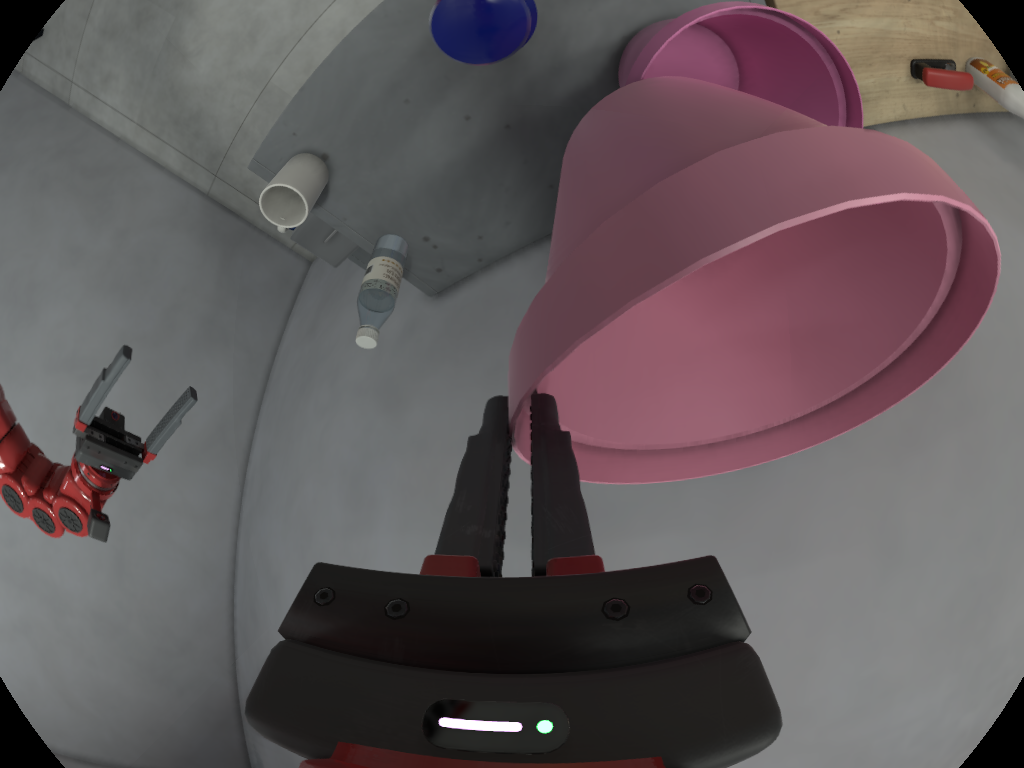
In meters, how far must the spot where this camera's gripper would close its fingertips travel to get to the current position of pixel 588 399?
0.083

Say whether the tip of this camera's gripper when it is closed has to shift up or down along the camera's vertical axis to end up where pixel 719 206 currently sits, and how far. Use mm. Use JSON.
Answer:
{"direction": "up", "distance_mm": 48}

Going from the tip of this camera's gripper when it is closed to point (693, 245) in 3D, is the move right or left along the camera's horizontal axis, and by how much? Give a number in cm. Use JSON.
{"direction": "right", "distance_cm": 3.0}

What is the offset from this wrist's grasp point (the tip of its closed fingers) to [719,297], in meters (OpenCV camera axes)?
(0.180, -0.090, 0.105)

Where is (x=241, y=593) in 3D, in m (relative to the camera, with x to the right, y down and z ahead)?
(-0.989, 0.766, 0.871)

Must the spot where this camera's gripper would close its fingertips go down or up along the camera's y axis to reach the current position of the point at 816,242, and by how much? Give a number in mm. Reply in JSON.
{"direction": "up", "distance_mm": 118}

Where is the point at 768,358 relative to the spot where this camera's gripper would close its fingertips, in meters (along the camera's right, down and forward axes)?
(0.205, -0.034, 0.070)

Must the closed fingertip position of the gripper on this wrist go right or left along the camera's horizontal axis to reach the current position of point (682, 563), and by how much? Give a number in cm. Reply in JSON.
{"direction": "right", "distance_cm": 2.7}

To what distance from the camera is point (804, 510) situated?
232mm

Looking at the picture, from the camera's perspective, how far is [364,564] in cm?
53.5

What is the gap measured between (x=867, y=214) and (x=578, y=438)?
9.45 inches

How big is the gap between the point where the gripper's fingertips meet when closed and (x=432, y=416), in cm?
42.4

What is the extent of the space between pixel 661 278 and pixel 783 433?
260 mm

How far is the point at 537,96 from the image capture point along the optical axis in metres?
0.350

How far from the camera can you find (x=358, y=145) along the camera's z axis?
396 millimetres

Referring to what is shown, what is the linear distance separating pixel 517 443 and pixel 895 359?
0.849 feet

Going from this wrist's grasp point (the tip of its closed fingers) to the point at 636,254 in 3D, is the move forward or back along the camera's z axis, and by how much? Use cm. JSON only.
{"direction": "back", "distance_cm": 9.8}

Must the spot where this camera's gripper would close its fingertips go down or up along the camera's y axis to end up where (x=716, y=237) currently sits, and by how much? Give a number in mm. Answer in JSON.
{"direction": "up", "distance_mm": 40}

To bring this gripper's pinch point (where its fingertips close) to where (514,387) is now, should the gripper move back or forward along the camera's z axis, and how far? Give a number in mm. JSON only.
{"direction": "back", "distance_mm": 47}

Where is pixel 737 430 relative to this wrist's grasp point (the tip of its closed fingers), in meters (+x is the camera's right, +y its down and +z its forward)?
(0.178, 0.025, 0.078)
